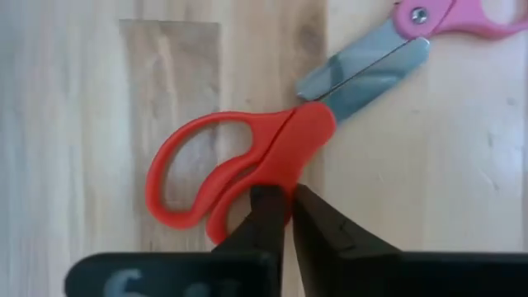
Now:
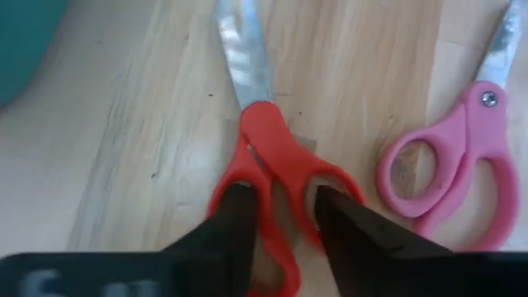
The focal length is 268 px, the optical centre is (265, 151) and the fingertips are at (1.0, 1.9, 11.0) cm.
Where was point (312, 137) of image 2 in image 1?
[214, 19]
